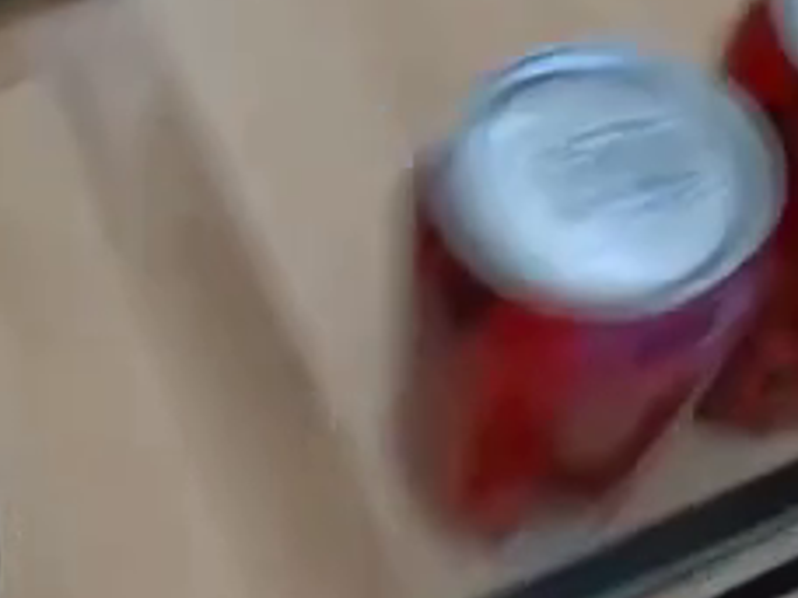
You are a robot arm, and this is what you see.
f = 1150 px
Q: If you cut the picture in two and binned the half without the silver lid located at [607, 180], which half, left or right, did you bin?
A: left
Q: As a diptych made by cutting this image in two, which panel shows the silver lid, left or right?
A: right
